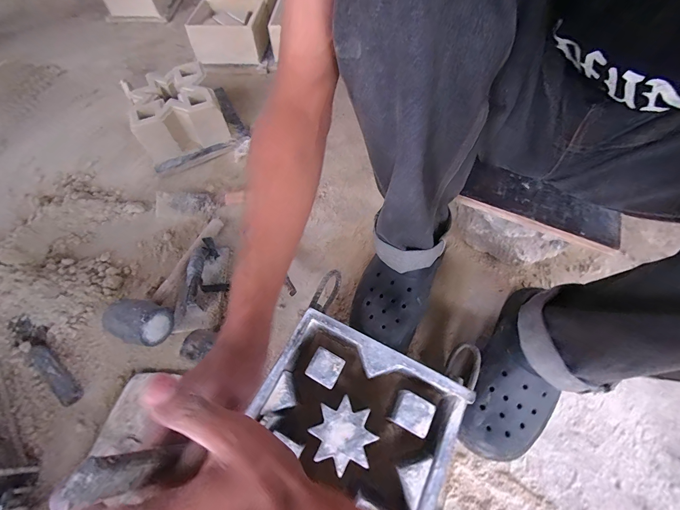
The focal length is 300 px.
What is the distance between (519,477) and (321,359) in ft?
1.098

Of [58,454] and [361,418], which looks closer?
[361,418]

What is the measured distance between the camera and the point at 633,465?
1.368 feet

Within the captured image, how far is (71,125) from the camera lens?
2.742ft

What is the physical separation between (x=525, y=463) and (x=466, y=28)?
53.9cm

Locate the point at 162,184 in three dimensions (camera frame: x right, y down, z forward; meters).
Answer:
(-0.440, -0.175, 0.736)

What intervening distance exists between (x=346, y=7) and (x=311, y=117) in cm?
10.8

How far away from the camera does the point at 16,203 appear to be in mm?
711

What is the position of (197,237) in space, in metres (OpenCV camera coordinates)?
(-0.312, -0.039, 0.651)

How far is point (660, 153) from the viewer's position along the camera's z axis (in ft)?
0.955

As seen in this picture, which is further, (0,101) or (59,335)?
(0,101)

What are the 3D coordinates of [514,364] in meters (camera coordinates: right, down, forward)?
(0.237, 0.149, 0.404)

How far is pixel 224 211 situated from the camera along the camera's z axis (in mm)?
710

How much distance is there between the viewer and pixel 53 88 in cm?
94.3

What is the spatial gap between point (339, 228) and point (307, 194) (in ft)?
1.111

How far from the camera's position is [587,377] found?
31.0 centimetres

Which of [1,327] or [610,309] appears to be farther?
[1,327]

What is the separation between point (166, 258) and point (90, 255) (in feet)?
0.525

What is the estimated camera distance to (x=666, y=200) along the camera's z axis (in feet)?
0.983

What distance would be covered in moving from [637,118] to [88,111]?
120.5cm

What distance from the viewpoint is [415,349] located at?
0.506 metres

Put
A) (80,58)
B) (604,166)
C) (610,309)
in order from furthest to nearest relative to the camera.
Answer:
(80,58), (604,166), (610,309)

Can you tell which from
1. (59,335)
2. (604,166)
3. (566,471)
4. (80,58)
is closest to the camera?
(604,166)
